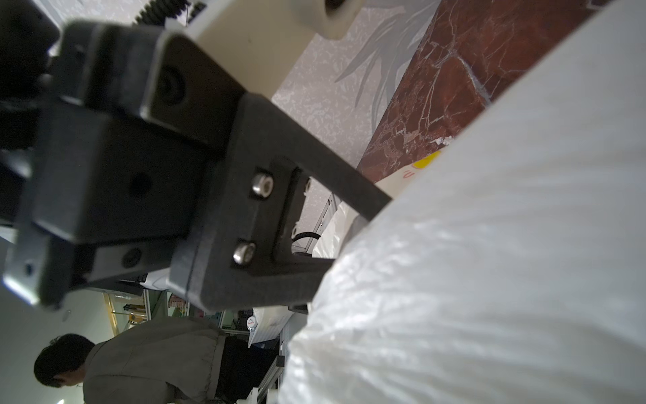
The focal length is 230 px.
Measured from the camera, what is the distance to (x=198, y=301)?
66 millimetres

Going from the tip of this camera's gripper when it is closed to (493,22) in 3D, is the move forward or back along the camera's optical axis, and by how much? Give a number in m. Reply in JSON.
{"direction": "forward", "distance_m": 0.181}

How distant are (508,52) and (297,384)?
0.350 metres

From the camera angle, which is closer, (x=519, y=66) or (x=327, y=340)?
(x=327, y=340)

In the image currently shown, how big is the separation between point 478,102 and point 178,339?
137.0 cm

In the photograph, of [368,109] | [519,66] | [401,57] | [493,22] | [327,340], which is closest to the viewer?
[327,340]

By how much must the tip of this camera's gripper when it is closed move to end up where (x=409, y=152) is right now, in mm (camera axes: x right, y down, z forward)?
(154, -129, 279)

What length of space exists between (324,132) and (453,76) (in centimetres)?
30.8

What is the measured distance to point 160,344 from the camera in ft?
3.401

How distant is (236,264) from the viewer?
0.233ft

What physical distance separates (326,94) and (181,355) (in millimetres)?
1185

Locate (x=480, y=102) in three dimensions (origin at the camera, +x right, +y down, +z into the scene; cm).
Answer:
(19.4, -11.1, 26.6)

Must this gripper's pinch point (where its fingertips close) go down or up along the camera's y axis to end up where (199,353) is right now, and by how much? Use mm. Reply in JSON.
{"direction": "down", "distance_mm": 600}

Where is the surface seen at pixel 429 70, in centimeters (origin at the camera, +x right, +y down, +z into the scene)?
(18.7, -20.5, 37.4)

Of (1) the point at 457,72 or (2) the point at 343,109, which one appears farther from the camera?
(2) the point at 343,109

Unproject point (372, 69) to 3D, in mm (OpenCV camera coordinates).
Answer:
(125, -275, 500)

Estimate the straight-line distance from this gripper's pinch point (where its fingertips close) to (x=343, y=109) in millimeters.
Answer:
524

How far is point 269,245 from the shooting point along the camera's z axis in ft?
0.268

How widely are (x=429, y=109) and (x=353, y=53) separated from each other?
0.228 m

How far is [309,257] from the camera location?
94mm

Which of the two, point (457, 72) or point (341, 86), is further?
point (341, 86)

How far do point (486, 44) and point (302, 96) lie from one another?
1.136ft

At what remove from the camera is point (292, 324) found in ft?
2.396

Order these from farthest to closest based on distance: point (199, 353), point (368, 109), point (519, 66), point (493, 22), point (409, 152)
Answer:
point (199, 353) → point (368, 109) → point (409, 152) → point (493, 22) → point (519, 66)

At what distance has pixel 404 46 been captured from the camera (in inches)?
18.85

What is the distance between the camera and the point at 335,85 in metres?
0.513

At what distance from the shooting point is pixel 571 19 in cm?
19.9
